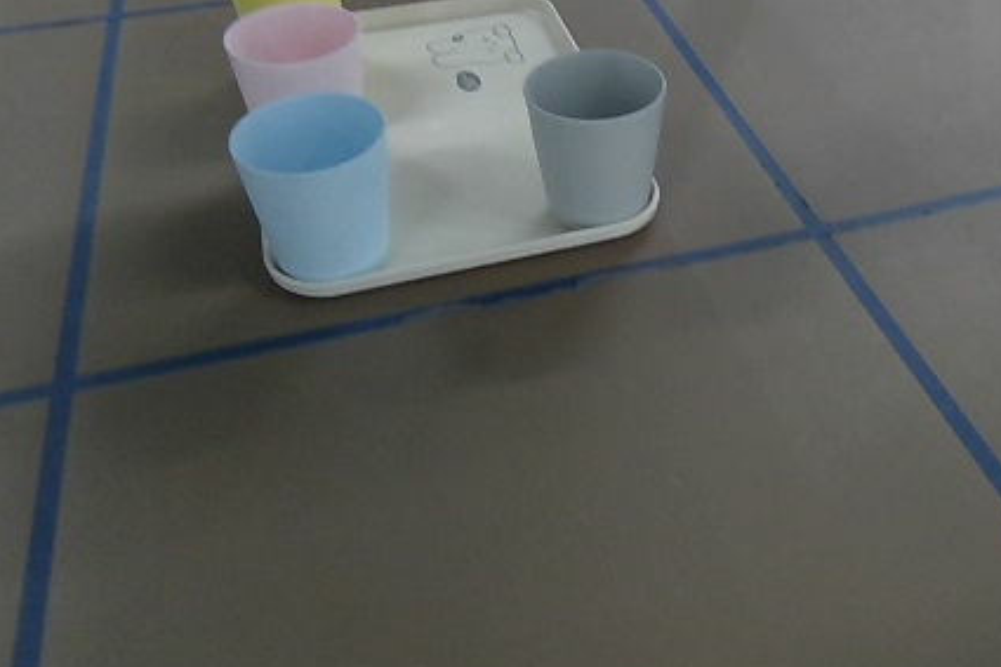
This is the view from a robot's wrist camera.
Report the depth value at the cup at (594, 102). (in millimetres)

It's about 626 mm away.

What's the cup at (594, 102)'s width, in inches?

2.7 in

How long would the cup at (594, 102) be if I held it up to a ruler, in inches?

close to 3.9 in

